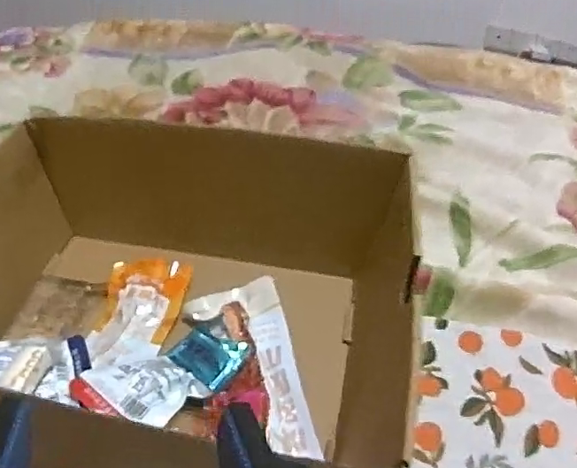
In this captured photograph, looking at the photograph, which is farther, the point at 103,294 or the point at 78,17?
the point at 78,17

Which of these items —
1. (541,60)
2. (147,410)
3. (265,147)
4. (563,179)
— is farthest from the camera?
(541,60)

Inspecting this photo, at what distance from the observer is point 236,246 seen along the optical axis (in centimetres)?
45.4

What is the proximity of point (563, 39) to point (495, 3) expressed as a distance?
26.5 cm

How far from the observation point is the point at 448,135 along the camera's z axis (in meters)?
0.70

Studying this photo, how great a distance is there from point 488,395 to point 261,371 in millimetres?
176

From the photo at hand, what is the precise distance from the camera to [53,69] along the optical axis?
80.8 centimetres

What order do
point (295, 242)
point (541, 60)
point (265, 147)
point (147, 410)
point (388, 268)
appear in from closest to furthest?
1. point (147, 410)
2. point (388, 268)
3. point (265, 147)
4. point (295, 242)
5. point (541, 60)

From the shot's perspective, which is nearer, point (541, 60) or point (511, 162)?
point (511, 162)

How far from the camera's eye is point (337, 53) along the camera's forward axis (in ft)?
2.77

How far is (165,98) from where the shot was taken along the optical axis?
29.62 inches

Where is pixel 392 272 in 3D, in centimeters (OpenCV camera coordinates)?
(6.6, 2.3, 34.0)

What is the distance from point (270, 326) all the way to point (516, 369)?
201mm

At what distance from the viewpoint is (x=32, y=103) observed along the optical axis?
73.4 cm

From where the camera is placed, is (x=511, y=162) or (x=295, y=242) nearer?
(x=295, y=242)

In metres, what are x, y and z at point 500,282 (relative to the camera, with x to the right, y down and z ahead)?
(0.206, 0.041, 0.494)

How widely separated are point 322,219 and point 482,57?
59.5 centimetres

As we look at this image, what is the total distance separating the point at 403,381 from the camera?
0.811ft

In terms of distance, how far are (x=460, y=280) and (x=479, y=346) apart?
9.4cm

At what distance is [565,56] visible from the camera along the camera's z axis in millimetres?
1561

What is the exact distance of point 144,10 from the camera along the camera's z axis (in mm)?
1667

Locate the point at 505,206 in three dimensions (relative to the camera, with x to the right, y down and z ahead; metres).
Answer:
(0.253, -0.034, 0.592)

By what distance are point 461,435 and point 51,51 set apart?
0.85 meters
